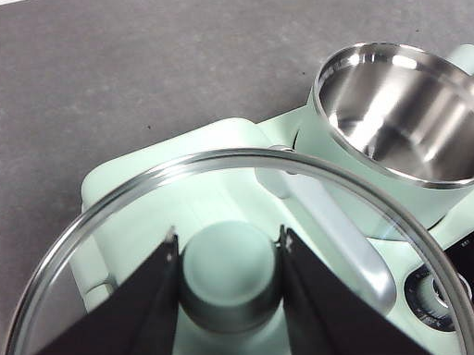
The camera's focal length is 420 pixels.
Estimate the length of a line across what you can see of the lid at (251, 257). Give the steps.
Real size ≈ 15.2 cm
Edges: (43, 259), (444, 256)
Size in pixels = √((444 - 43)² + (259 - 256)²) = 401 px
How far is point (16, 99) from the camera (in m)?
0.484
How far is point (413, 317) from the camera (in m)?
0.324
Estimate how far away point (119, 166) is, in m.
0.341
